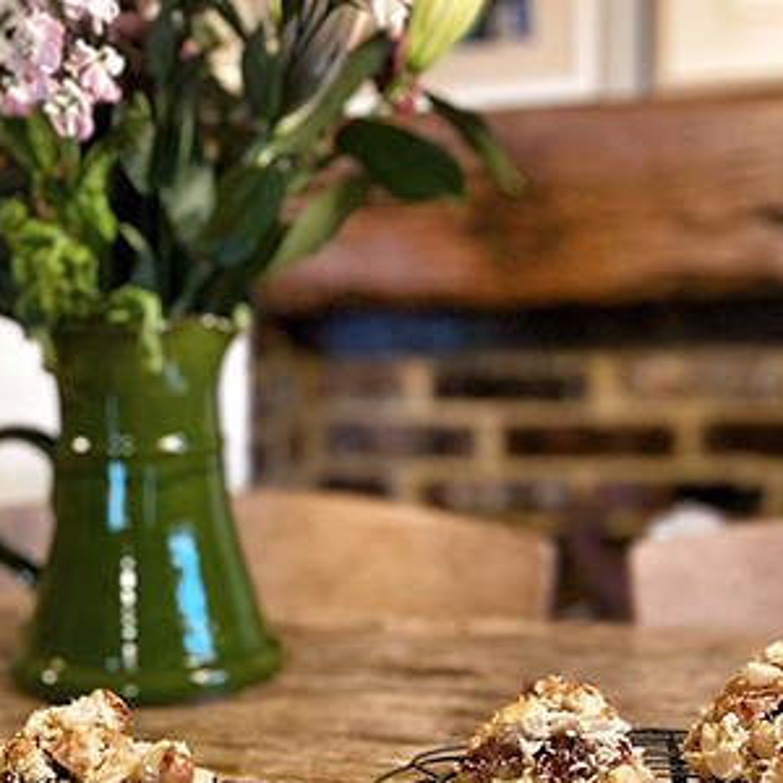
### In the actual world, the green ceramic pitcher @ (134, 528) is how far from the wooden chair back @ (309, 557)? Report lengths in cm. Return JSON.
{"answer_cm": 43.2}

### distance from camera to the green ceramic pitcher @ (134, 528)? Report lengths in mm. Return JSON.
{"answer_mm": 966}

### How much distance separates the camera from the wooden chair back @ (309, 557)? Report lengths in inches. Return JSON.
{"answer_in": 54.6}

